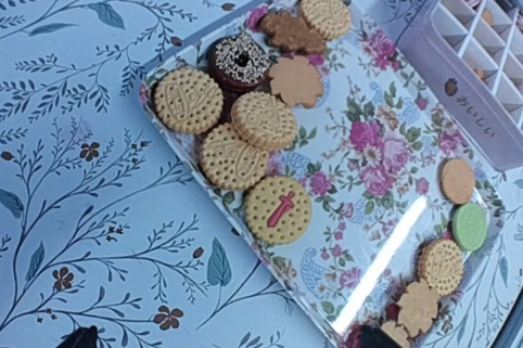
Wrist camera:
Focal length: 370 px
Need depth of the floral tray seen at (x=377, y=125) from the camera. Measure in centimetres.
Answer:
28.9 cm.
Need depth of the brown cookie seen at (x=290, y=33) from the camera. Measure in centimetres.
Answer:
28.2 cm.
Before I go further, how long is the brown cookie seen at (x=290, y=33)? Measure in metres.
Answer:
0.057 m.
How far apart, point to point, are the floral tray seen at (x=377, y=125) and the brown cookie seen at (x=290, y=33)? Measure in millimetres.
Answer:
104 mm.
